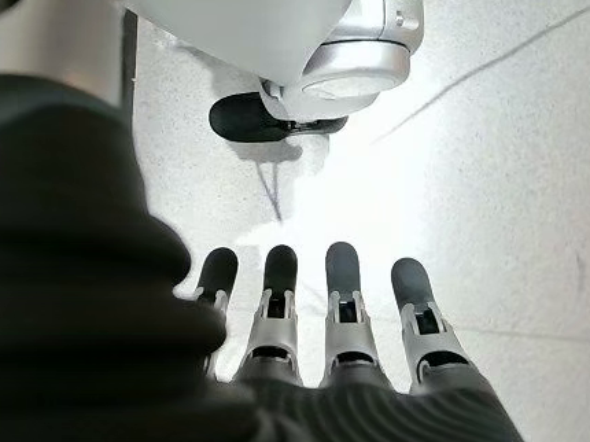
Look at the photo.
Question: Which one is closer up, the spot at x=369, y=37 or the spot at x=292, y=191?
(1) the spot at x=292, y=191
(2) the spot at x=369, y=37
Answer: (2) the spot at x=369, y=37

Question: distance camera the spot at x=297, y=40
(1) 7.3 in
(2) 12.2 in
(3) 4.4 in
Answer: (1) 7.3 in

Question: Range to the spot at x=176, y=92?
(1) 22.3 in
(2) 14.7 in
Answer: (1) 22.3 in

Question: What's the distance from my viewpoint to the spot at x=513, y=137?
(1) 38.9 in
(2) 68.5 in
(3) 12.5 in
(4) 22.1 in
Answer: (4) 22.1 in

